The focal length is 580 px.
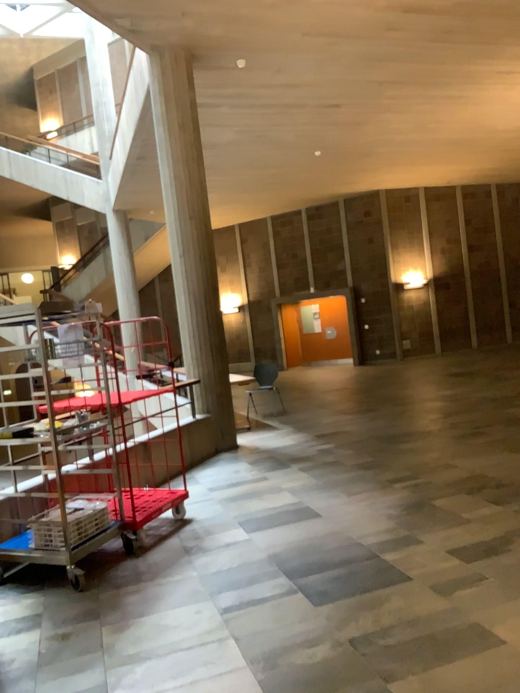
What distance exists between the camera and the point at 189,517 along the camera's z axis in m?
4.62

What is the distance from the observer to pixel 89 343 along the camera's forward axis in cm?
414

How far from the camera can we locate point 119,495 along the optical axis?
4363 mm

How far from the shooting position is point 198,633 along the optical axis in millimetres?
2844

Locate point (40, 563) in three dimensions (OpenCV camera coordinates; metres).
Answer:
(-1.38, 1.37, 3.64)

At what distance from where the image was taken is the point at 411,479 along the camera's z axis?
15.9 ft

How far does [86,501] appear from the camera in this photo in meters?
4.16

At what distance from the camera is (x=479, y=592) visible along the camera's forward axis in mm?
2922

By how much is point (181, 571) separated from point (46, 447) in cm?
140

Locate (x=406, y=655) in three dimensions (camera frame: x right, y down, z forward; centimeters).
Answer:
(62, 133, 248)

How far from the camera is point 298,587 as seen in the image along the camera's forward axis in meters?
3.20

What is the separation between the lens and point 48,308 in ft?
13.6

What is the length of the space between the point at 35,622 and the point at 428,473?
126 inches

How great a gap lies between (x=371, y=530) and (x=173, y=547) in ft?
4.46

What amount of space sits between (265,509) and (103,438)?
138 cm

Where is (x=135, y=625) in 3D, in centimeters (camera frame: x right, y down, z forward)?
(-65, 145, 300)

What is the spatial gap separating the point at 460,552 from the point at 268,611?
1222 millimetres
